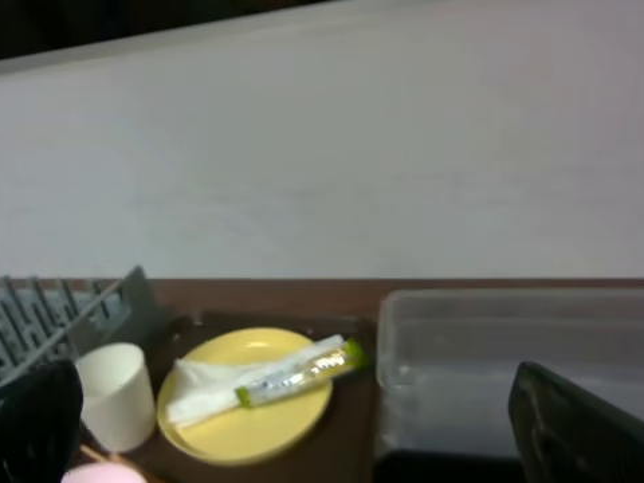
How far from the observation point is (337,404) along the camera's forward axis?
44.5 centimetres

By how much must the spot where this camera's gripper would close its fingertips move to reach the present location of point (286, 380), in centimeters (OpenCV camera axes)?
(-2.9, 10.6, 34.5)

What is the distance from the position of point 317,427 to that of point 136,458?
0.177m

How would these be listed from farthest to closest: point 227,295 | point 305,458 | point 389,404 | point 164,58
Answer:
point 227,295 > point 164,58 > point 389,404 > point 305,458

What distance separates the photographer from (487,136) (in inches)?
21.54

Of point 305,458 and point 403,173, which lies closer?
point 305,458

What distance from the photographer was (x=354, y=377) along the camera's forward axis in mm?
478

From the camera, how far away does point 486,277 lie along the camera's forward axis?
0.632 m

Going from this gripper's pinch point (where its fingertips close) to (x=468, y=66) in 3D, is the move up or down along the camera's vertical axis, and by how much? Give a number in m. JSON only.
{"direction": "up", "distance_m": 0.238}

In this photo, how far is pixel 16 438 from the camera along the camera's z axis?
7.1cm

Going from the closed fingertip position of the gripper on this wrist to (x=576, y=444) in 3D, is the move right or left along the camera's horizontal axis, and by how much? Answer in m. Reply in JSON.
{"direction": "right", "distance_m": 0.051}

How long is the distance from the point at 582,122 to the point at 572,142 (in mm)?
24

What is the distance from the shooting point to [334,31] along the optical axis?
52.4cm

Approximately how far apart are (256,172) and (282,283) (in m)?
0.177

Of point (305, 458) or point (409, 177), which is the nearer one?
point (305, 458)

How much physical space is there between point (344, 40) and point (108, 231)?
484 mm

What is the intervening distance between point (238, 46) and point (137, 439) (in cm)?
47.0

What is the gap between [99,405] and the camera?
36.8cm

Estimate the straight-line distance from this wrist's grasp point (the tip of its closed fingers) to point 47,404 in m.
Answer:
0.048

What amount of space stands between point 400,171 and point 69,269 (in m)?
0.609

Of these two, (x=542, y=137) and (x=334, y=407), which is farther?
(x=542, y=137)

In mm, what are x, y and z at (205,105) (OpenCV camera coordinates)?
(-160, -187, 587)

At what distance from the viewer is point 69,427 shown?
3.48 inches

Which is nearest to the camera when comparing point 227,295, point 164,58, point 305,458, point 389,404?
point 305,458

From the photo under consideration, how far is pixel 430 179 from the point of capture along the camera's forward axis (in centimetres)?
58.2

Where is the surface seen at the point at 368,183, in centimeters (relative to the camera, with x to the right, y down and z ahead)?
(6.2, -7.9, 59.8)

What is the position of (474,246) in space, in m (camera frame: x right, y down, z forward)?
(0.208, 0.006, 0.614)
